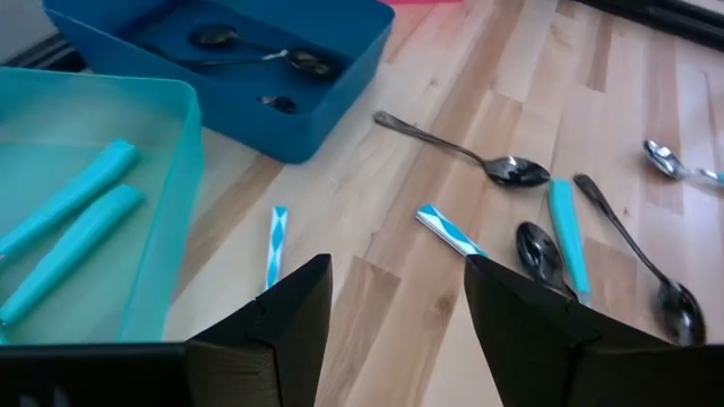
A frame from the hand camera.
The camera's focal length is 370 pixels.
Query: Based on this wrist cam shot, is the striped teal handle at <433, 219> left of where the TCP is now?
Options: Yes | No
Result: No
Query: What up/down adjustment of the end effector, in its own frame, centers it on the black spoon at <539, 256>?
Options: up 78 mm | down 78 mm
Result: down 78 mm
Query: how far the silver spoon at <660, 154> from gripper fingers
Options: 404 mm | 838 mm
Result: 404 mm
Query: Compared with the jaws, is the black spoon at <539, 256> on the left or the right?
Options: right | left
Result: right
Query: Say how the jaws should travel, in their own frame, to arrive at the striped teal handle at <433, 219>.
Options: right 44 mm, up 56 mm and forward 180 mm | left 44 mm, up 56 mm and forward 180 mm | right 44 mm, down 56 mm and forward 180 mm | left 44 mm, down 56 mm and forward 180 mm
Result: right 44 mm, down 56 mm and forward 180 mm
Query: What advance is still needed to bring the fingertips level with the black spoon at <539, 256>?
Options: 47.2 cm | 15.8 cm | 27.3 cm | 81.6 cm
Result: 15.8 cm
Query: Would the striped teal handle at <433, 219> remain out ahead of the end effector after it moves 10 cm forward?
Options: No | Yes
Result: Yes
